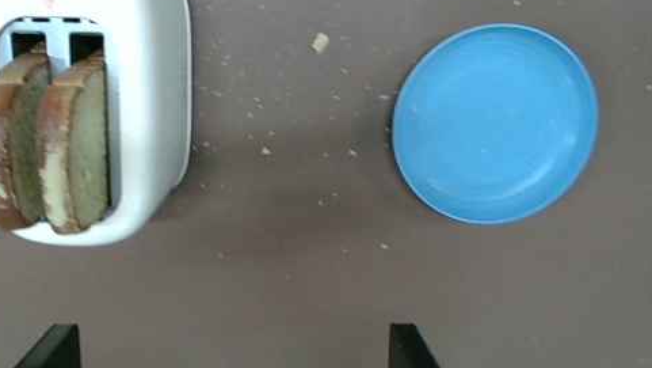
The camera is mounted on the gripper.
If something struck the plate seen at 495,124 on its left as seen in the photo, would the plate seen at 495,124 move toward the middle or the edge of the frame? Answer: the edge
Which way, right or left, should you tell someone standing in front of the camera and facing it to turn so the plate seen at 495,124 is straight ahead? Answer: left
